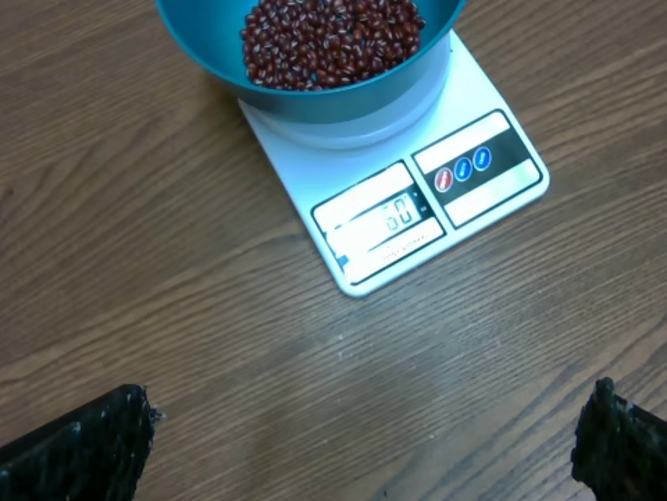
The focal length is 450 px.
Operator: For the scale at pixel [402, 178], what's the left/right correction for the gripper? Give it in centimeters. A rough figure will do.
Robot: Right: 2 centimeters.
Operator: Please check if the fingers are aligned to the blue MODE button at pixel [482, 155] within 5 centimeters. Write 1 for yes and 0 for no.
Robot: 0
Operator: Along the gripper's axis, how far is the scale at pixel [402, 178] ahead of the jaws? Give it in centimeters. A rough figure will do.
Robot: About 21 centimeters.
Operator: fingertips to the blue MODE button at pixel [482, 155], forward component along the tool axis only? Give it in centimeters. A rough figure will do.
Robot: About 22 centimeters.
